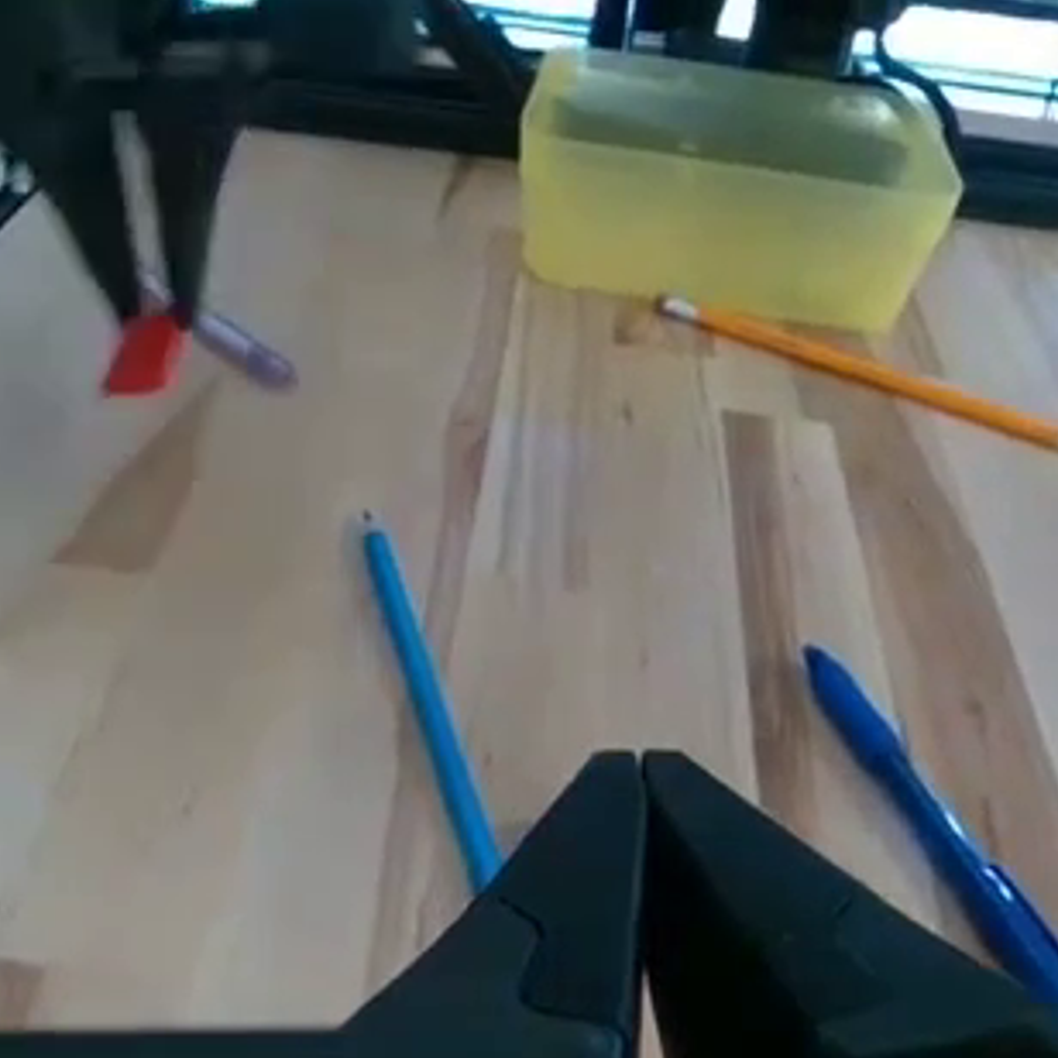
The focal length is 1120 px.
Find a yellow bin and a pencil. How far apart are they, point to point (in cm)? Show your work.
Yellow bin: at (747, 190), depth: about 45.2 cm
Pencil: at (860, 369), depth: about 45.9 cm
Offset across the image: about 8.6 cm
Depth offset = 45.9 - 45.2 = 0.7 cm
Straight-line distance = sqrt(offset across the image^2 + depth offset^2) = sqrt(8.6^2 + 0.7^2) = 8.6 cm
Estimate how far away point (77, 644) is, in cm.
31.2
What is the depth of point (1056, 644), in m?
0.35
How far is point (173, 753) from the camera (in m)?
0.29
